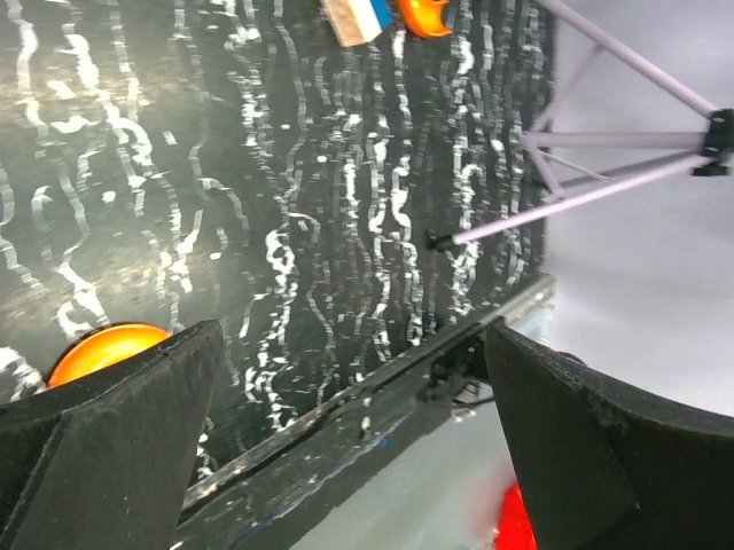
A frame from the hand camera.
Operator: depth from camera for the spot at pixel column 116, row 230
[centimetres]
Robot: The depth is 30.8 centimetres.
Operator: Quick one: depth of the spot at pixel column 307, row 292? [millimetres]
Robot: Its depth is about 442 millimetres.
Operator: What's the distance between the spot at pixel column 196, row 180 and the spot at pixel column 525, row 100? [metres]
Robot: I get 0.534 metres.
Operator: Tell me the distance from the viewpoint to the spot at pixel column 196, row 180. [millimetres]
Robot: The camera is 341 millimetres from the spot at pixel column 196, row 180.
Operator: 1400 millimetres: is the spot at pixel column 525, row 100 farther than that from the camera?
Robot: No
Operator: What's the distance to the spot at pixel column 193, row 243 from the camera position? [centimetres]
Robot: The spot at pixel column 193, row 243 sits about 34.9 centimetres away.
